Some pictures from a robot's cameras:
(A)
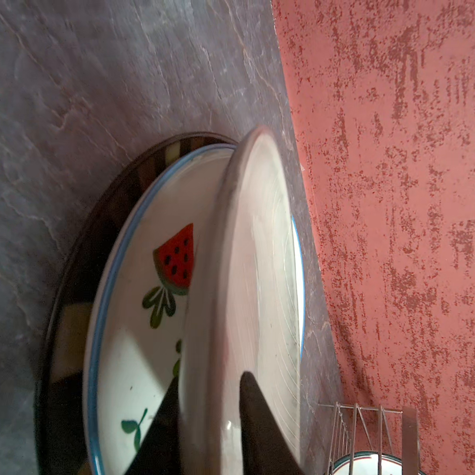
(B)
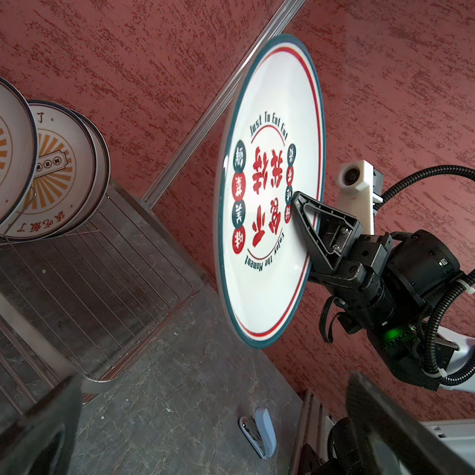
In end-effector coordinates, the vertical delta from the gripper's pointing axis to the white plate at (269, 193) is 22 millimetres up.
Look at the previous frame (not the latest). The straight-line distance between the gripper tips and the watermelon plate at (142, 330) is 42 millimetres.
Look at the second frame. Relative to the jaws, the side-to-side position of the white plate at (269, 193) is 45 millimetres to the right.
